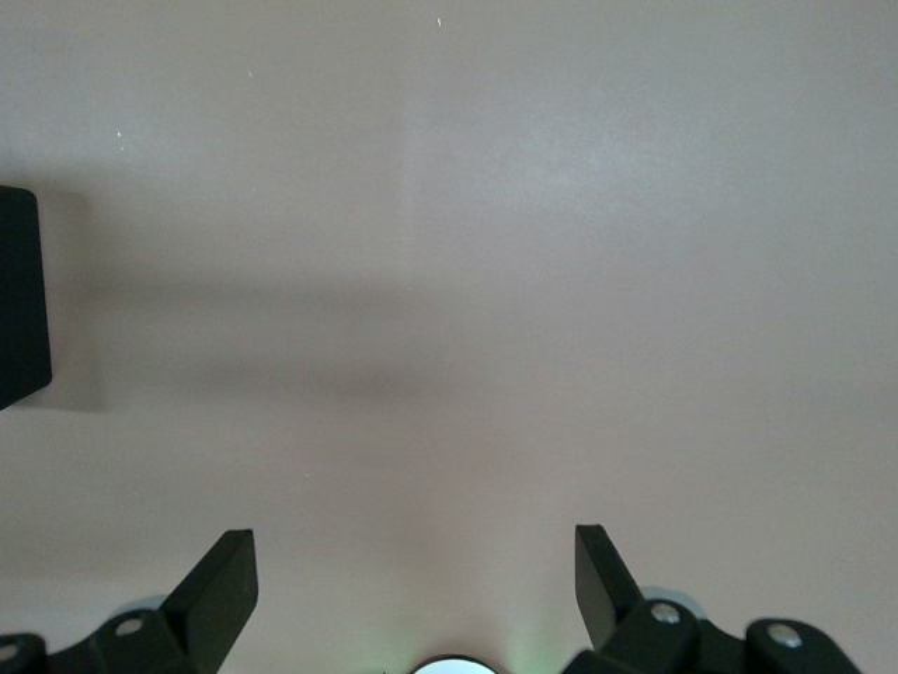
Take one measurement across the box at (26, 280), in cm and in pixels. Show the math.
Physical span ≈ 22.4 cm
Edges: (26, 190), (26, 396)
Span in the image = 396 − 190 = 206 px
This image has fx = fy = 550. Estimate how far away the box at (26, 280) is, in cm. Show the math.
Distance from the camera = focal length × physical span ÷ span in the image = 550 × 22.4 ÷ 206 = 59.8 cm
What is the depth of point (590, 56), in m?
0.535
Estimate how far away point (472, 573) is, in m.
0.678
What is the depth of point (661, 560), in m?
0.660
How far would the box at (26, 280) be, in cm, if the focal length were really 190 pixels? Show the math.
Distance from the camera = focal length × physical span ÷ span in the image = 190 × 22.4 ÷ 206 = 20.7 cm
